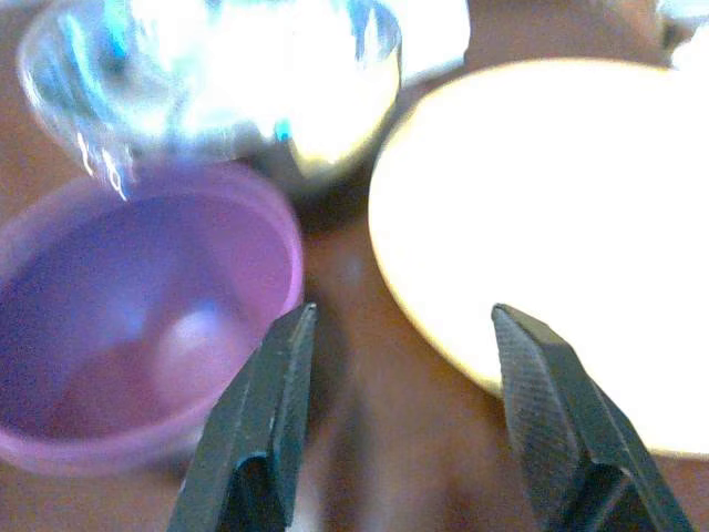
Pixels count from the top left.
> I'm trying to figure out how much farther back the spot at [545, 62] is than the spot at [510, 345]. Any idea?
around 200 mm
> I'm trying to figure out how much farther back the spot at [425, 382] is than the spot at [659, 482]. Any idea?
around 102 mm
> I'm trying to figure out how much farther back the spot at [485, 297] is than the spot at [501, 356]. Any idea?
around 81 mm
